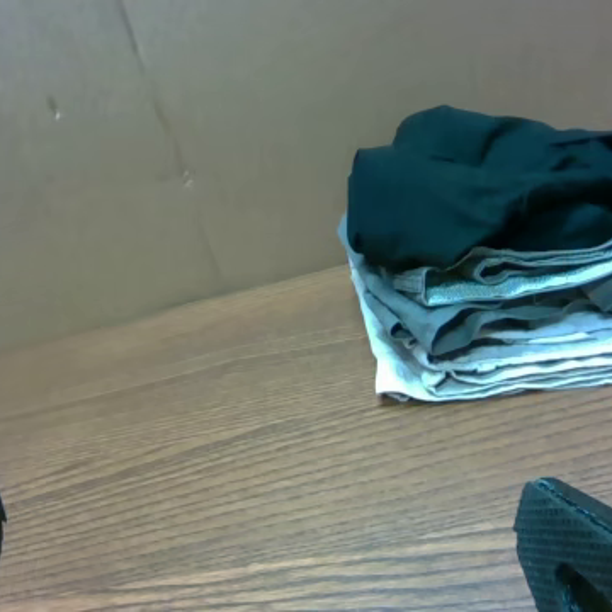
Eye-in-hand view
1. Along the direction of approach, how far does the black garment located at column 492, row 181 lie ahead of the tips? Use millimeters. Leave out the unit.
284
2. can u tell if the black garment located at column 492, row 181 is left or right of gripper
right
